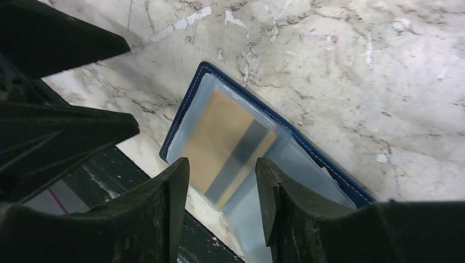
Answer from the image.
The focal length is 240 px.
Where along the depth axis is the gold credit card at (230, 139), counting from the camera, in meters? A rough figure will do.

0.18 meters.

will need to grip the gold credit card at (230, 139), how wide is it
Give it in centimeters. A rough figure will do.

6 centimeters.

